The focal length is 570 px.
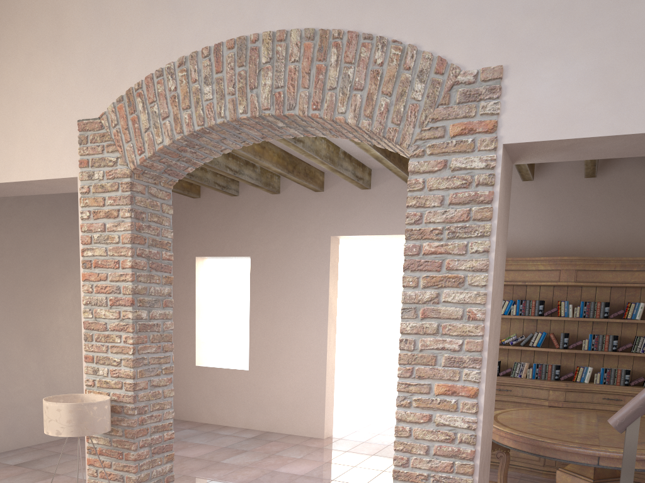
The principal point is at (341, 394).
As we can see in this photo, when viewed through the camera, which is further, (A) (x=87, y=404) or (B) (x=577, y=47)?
(A) (x=87, y=404)

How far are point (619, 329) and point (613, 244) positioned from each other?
0.76m

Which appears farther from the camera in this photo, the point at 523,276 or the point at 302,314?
the point at 302,314

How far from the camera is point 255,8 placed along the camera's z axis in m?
3.06

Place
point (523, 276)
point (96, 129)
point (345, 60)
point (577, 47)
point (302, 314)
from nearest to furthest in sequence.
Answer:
1. point (577, 47)
2. point (345, 60)
3. point (96, 129)
4. point (523, 276)
5. point (302, 314)

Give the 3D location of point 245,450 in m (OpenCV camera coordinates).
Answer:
(-0.98, 0.58, 5.81)

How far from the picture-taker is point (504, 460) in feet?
14.5

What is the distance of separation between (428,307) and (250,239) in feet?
13.7

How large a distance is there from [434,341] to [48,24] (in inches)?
127

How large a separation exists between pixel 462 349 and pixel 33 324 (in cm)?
457

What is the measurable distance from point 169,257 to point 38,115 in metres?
1.23

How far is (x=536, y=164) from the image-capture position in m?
5.26

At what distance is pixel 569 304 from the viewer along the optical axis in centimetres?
524

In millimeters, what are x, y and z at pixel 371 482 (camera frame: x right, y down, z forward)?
(252, 757, 4888)

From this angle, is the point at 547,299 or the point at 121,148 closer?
the point at 121,148

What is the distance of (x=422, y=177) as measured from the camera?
2804 millimetres

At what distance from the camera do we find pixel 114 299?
12.0 ft

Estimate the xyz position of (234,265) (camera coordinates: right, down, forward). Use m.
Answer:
(-1.89, -2.27, 10.05)

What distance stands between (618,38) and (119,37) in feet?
9.11

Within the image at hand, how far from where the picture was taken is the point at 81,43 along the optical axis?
354 centimetres

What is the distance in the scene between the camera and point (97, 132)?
140 inches

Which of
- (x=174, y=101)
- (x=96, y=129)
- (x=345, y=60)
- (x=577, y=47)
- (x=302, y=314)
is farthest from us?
(x=302, y=314)

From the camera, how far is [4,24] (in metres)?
3.77
